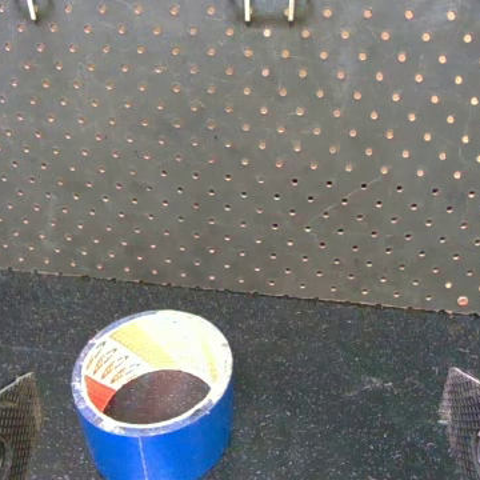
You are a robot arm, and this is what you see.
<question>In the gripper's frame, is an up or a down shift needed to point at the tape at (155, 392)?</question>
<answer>down</answer>
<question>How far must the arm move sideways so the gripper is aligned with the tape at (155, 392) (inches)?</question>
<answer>left 2.3 inches</answer>
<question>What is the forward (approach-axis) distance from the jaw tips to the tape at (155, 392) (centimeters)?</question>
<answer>13.1 centimeters</answer>
